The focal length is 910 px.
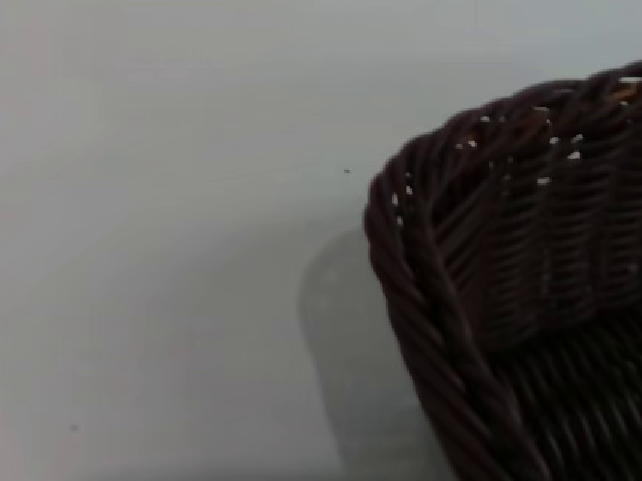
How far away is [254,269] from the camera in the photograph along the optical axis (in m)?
0.351

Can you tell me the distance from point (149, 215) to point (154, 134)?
0.044 m

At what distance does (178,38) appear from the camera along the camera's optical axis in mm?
424

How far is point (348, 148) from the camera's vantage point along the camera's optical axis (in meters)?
0.394

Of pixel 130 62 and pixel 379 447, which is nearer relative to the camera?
pixel 379 447

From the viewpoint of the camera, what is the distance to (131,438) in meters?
0.306

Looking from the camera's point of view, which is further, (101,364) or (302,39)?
(302,39)

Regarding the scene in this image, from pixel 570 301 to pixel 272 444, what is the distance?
126mm

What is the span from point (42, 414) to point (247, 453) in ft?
0.227

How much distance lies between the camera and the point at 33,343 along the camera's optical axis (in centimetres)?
32.3

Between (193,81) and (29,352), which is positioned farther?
(193,81)

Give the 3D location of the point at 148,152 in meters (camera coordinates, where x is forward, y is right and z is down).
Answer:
(0.380, -0.072, -0.037)

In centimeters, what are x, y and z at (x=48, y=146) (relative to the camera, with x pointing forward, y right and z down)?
(37.7, -11.2, -3.9)

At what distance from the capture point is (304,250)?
35.9 centimetres

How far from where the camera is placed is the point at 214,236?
35.8 centimetres

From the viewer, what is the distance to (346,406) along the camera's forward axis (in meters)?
0.321

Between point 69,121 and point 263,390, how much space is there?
14.9cm

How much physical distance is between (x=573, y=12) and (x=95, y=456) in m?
0.322

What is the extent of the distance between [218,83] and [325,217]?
87 millimetres

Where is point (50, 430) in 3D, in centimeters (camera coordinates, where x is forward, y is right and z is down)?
(30.5, -8.9, 6.2)

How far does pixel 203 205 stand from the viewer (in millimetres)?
366
